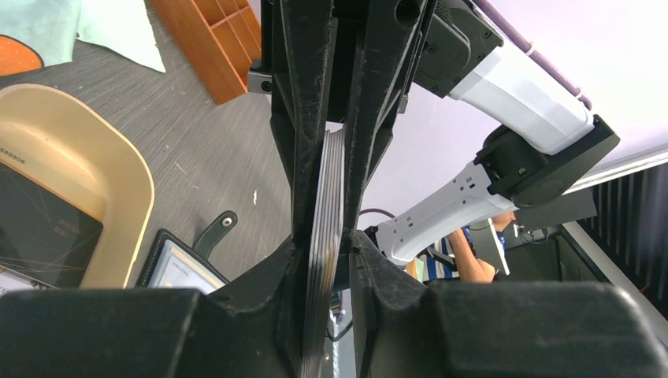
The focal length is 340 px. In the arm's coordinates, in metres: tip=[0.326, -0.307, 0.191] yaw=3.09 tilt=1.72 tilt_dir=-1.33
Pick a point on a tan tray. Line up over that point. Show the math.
Tan tray: pixel (84, 161)
Where the gripper would land: (65, 336)
Error right in the picture ≈ -0.066 m (measured in the arm's xy plane; from this camera angle, the point appears right of the landing spot)
Error up in the picture ≈ 0.097 m
Picture right, in the arm's axes = (cos(yaw), sin(yaw)) = (cos(3.09), sin(3.09)) = (-0.999, 0.052)
Picture up, in the arm's axes = (-sin(yaw), cos(yaw)) = (-0.052, -0.999)
Move = error right × picture right + error up × picture up = -0.066 × (-0.999, 0.052) + 0.097 × (-0.052, -0.999) = (0.061, -0.100) m
New position = tip + move = (0.326, -0.307) + (0.061, -0.100) = (0.387, -0.407) m
Length of the move = √(0.061² + (-0.100)²) = 0.117 m
Lined up to begin with (within 0.02 m)? 0.117 ≥ 0.02, so no
